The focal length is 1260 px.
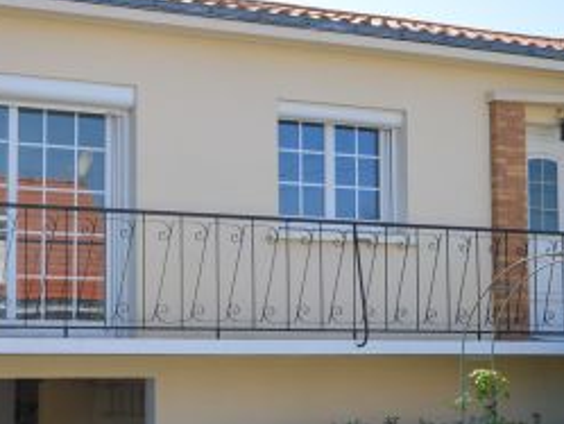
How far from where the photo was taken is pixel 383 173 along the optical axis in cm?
1322

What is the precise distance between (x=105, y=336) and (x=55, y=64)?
2.54 m

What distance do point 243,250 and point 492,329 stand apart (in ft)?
8.92

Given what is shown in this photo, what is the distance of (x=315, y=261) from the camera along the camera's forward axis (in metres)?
12.5

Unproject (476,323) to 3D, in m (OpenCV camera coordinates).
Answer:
(2.01, 1.15, 13.13)

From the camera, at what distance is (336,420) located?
12417mm

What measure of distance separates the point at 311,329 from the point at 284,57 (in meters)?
2.72

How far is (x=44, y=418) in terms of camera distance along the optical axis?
16309 millimetres

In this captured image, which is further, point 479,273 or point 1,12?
point 479,273

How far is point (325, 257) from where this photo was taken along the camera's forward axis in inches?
495

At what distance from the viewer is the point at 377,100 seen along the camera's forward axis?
13.0 metres

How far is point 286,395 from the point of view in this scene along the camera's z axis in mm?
12233

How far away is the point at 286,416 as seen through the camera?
12204 millimetres

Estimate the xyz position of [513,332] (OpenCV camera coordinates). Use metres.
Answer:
(2.42, 1.26, 13.29)

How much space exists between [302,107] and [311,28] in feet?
2.81

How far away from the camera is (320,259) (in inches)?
494

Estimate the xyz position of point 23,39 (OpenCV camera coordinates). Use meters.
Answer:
(-2.34, -1.56, 11.38)

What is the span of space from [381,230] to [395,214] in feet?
1.24

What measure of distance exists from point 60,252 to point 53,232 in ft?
0.64

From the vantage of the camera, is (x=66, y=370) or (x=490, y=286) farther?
(x=490, y=286)
